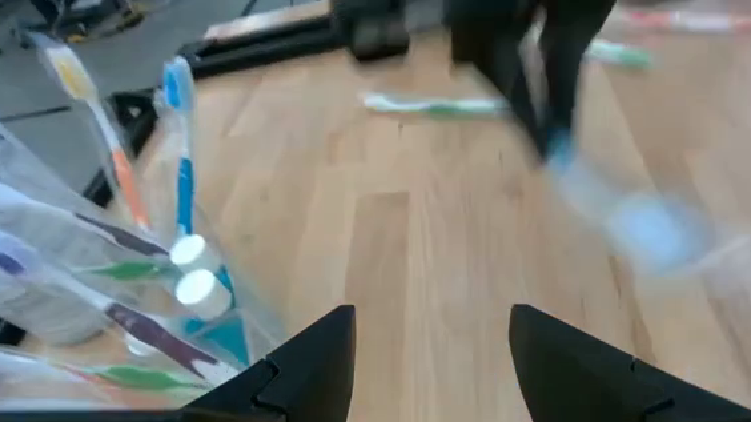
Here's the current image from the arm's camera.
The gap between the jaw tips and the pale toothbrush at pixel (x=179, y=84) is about 22.0 cm.
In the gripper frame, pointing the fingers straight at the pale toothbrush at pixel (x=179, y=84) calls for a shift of 13.3 cm left and 5.7 cm up.
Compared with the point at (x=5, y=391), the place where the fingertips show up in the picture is higher.
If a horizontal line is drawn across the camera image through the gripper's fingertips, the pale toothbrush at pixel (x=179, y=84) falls above it.
